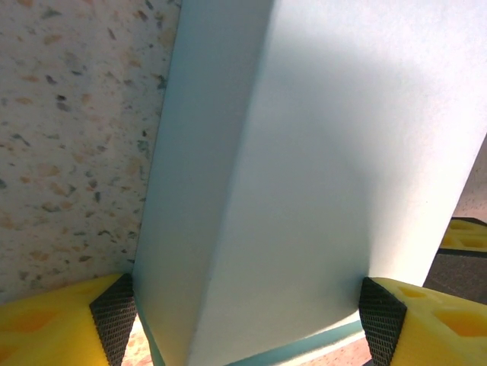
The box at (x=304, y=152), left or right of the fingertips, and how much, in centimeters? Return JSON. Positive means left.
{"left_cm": -1.2}
